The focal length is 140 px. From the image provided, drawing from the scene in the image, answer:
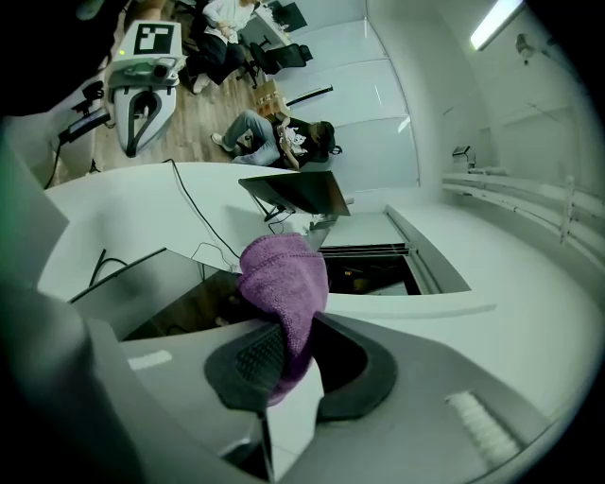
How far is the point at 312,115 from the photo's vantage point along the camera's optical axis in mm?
2110

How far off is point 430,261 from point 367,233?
83.7 cm

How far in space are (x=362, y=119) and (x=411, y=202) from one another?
1.668m

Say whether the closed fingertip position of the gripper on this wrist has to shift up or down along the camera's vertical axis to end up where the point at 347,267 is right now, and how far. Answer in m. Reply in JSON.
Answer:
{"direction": "down", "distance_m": 0.208}

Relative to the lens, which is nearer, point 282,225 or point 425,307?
point 425,307

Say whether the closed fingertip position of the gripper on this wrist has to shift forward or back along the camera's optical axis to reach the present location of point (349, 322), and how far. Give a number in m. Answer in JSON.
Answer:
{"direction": "back", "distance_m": 0.021}

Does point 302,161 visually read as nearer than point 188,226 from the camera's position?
No

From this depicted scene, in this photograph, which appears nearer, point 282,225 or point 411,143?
point 282,225

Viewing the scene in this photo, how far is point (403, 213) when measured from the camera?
1616mm

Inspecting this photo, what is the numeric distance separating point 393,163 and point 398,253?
180.7 centimetres

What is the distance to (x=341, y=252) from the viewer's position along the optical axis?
140.3 centimetres

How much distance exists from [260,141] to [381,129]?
202.5cm

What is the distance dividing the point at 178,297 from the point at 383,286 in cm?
156.5

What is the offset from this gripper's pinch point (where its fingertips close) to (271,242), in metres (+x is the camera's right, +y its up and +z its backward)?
(-0.017, 0.052, -0.006)

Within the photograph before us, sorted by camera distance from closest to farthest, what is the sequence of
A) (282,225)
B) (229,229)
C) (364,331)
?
1. (364,331)
2. (229,229)
3. (282,225)

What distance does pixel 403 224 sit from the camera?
1464mm

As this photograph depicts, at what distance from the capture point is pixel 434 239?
2.814ft

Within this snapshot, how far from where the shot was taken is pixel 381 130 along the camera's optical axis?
187.2 cm

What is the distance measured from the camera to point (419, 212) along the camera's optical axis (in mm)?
1592

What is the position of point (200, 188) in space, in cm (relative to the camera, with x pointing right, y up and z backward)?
(-38.6, 20.1, -46.8)

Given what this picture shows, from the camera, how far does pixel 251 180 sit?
0.481 m

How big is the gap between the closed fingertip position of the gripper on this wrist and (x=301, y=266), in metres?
0.034

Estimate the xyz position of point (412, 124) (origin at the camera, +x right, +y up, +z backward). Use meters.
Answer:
(1.861, 1.955, -1.641)

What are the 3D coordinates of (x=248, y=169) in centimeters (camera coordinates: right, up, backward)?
(-29.1, 38.8, -71.1)

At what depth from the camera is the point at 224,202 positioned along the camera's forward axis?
57.6cm

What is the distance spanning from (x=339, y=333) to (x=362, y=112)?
9.899 ft

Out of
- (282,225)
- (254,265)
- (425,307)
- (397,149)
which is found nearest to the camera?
(254,265)
